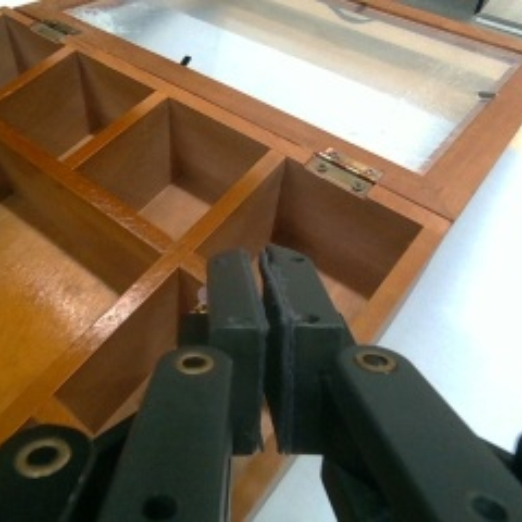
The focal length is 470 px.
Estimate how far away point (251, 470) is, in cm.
11.8
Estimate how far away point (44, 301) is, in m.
0.210
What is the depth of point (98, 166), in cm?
19.7
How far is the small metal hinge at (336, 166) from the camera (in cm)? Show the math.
Physical size ≈ 2.5 cm
Edge pixels: (314, 155), (372, 184)
Apparent size = √((372 − 314)² + (184 − 155)²) = 65 px
Distance = focal length × physical size / apparent size = 470 × 2.5 / 65 = 18.1 cm
